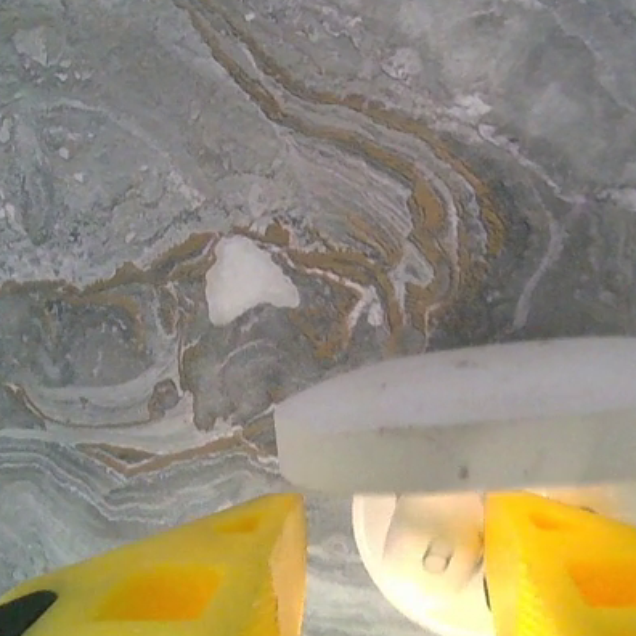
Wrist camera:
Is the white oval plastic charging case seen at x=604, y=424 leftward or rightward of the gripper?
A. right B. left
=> A. right
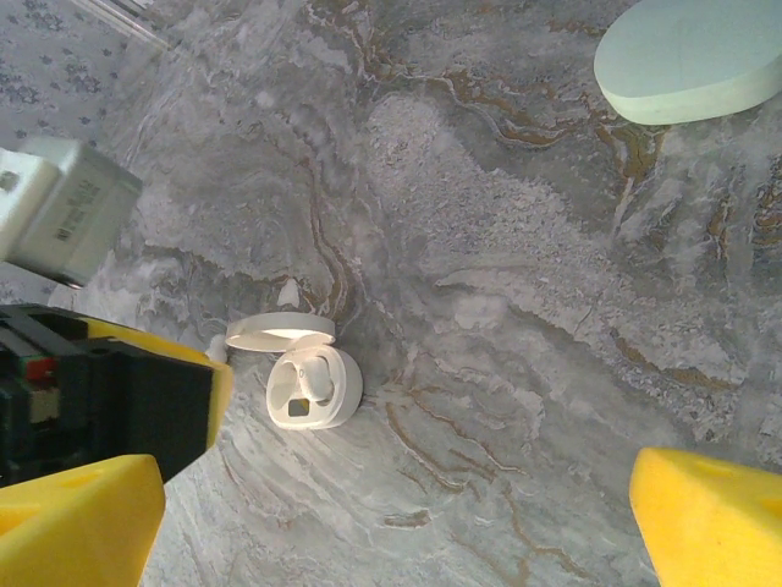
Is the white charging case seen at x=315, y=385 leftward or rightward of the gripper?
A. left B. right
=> A. left
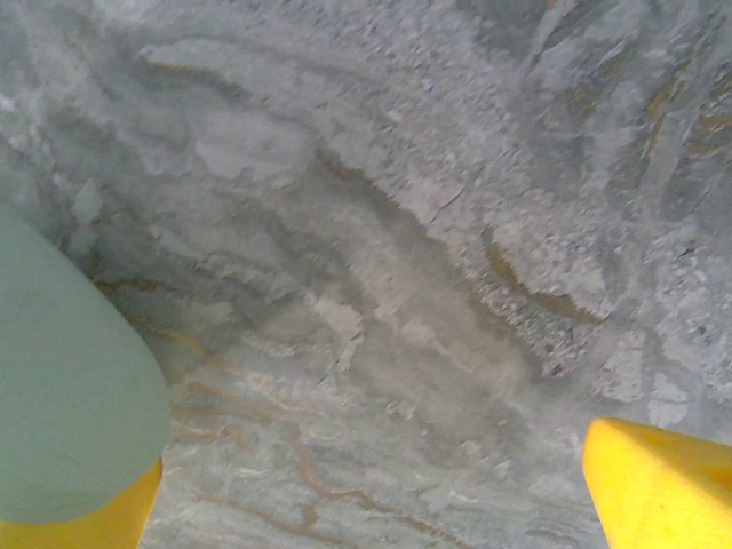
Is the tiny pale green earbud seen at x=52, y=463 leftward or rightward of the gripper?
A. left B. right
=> A. left
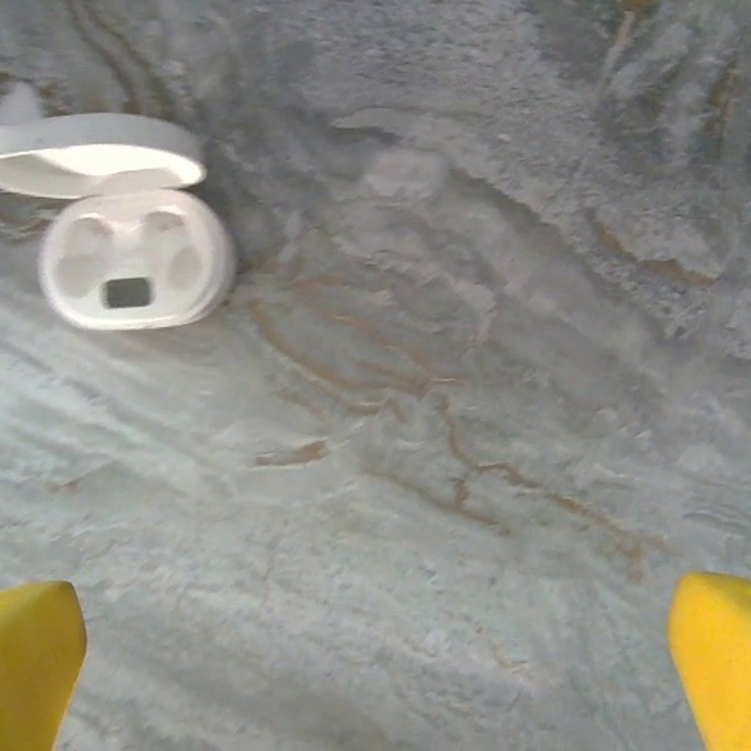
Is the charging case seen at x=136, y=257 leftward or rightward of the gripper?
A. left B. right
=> A. left
